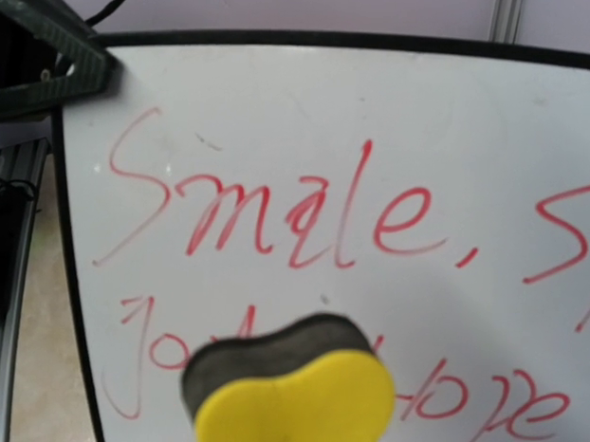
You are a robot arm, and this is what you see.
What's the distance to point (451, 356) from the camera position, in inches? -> 7.5 inches.
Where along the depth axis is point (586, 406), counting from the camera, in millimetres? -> Maybe 187 millimetres.
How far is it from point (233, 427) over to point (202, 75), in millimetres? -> Best guess: 136 millimetres.
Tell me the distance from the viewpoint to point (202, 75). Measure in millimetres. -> It's 175 millimetres away.
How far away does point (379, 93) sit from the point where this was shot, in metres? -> I'd say 0.167 metres.
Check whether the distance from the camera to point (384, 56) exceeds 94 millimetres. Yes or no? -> yes
